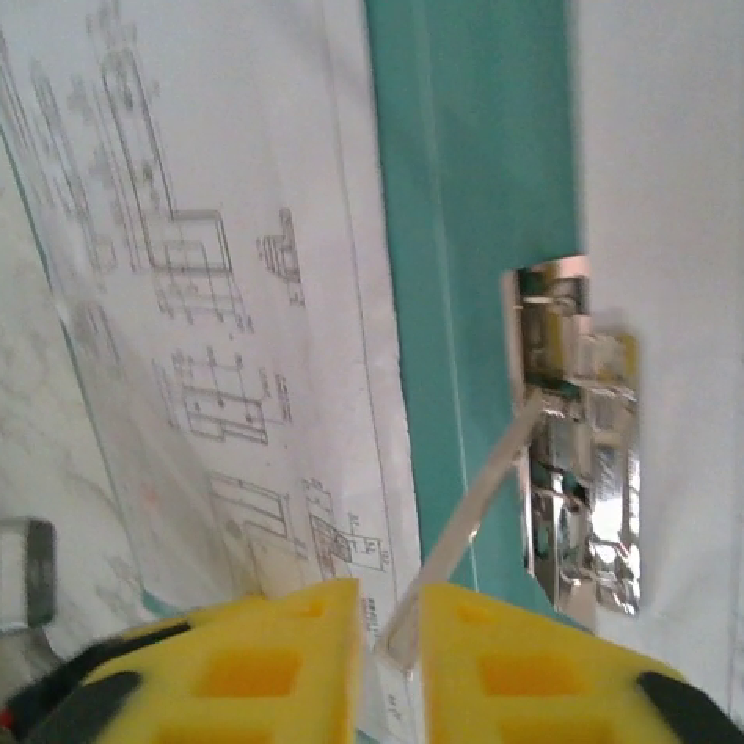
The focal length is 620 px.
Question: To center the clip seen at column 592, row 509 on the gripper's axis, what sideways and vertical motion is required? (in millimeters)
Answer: Right 50 mm; down 24 mm

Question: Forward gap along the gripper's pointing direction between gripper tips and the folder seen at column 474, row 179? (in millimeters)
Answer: 80 mm

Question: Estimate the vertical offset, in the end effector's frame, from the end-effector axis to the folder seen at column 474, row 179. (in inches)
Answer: Up 2.1 in

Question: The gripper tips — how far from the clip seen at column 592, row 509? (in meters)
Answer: 0.080 m

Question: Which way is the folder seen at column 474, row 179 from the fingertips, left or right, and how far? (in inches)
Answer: Right 0.7 in

